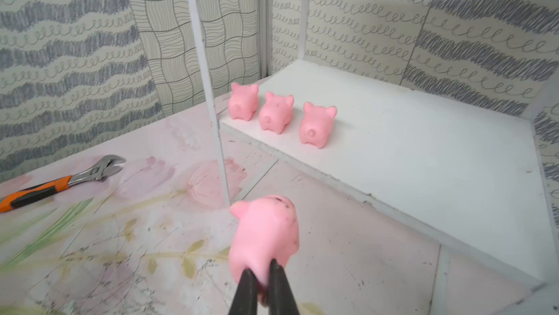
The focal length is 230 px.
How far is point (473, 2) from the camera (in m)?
0.32
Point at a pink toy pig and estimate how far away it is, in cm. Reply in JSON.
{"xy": [315, 126], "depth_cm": 20.9}
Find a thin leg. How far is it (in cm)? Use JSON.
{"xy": [439, 296], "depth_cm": 27.7}
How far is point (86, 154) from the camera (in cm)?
47.0
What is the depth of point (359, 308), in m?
0.27
